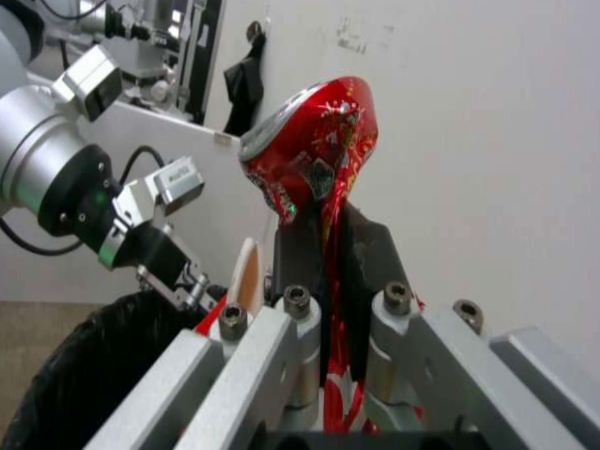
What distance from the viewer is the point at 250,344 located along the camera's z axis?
0.239 feet

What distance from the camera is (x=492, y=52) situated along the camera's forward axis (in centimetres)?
42.0

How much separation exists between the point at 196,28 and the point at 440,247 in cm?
210.2

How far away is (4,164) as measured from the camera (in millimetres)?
249

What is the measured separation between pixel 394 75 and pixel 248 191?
46.1 cm

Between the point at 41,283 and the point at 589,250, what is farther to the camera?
the point at 41,283

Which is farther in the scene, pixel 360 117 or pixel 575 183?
pixel 575 183

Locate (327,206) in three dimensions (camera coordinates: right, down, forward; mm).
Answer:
(10, -5, 123)

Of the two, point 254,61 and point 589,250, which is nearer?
point 589,250

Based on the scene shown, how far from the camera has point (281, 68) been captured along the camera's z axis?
0.995 metres

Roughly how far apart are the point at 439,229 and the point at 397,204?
0.088 m

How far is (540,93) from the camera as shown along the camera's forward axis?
36.4 cm

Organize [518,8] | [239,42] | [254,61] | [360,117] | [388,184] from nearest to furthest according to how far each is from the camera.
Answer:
[360,117], [518,8], [388,184], [254,61], [239,42]

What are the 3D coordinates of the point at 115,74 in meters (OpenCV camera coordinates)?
(-0.174, -0.107, 0.301)

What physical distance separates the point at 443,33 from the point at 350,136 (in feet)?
1.525

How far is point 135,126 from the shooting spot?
2.375 ft

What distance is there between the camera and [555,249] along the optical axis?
1.111 feet

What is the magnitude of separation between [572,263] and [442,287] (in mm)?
150

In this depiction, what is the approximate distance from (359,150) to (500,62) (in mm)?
392

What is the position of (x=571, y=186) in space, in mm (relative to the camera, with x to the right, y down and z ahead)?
(278, -29, 332)

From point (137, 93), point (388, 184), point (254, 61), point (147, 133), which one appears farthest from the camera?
point (137, 93)

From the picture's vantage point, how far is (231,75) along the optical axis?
1154 mm

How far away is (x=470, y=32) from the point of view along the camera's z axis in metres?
0.449
